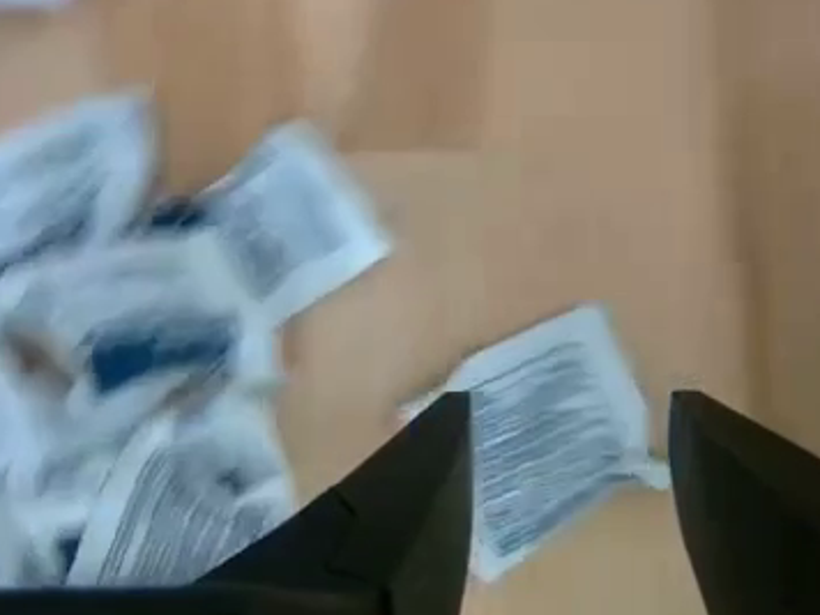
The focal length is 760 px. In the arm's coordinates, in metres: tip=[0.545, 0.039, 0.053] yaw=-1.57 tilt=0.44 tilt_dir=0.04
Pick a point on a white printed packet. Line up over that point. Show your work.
White printed packet: pixel (558, 431)
Spot straight below the gripper: (566, 415)
Error right in the image ≈ -0.002 m
Error up in the image ≈ -0.004 m
Image right, in the arm's axes = (cos(yaw), sin(yaw)) = (cos(-1.57), sin(-1.57)) = (0.001, -1.000)
Image up, in the arm's axes = (-sin(yaw), cos(yaw)) = (1.000, 0.001)
Move = error right × image right + error up × image up = -0.002 × (0.001, -1.000) + (-0.004) × (1.000, 0.001) = (-0.004, 0.002) m
New position = tip + move = (0.545, 0.039) + (-0.004, 0.002) = (0.541, 0.041) m
Distance to move = √((-0.004)² + 0.002²) = 0.004 m
Lined up before the move (within 0.02 m)? 0.004 < 0.02, so yes
